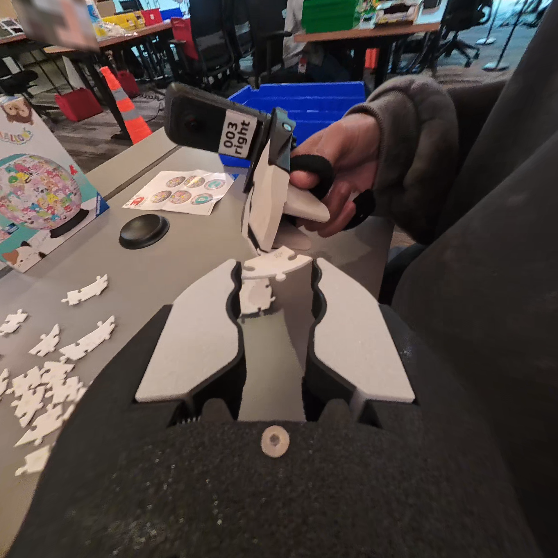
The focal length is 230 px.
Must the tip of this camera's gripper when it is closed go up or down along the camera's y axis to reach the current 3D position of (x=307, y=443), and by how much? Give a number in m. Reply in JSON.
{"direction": "down", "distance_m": 0.044}

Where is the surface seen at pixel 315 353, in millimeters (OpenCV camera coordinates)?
(11, 23, 72)

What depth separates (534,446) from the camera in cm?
12.4

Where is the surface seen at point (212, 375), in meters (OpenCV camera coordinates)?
(-0.019, 0.027, 0.066)

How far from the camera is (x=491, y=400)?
146 mm

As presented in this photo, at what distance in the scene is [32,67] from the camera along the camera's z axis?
11.631 ft

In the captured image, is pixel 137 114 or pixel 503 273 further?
pixel 137 114

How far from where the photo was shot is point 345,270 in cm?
31.9

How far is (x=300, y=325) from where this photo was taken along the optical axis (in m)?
0.28

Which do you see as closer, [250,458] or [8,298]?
[250,458]

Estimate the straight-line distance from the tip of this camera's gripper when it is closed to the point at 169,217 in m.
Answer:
0.38

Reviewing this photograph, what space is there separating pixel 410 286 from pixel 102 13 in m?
5.06

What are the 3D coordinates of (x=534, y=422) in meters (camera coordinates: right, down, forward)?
(0.137, 0.077, 0.125)

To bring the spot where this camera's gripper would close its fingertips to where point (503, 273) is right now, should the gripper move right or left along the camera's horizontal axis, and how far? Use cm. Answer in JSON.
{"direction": "right", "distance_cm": 14.3}

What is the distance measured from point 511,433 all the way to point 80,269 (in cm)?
53.4

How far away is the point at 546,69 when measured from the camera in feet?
0.55

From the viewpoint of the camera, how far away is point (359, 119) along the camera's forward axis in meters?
0.21

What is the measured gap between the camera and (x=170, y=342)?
7.6 cm

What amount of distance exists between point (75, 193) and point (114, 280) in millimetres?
216

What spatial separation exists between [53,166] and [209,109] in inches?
14.92

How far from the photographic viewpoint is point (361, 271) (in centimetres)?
31.5

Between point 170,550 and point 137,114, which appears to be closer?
point 170,550

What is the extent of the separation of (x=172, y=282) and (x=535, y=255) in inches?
14.52

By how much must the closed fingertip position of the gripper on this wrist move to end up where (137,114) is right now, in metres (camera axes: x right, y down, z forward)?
(-1.028, -1.183, 1.554)

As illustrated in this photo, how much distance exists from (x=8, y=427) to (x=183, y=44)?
126.34 inches

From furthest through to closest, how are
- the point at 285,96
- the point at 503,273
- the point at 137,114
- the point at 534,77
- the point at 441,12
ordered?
the point at 137,114 > the point at 441,12 > the point at 285,96 > the point at 534,77 > the point at 503,273

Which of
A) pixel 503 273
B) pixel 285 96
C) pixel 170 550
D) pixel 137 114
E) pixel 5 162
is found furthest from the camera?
pixel 137 114
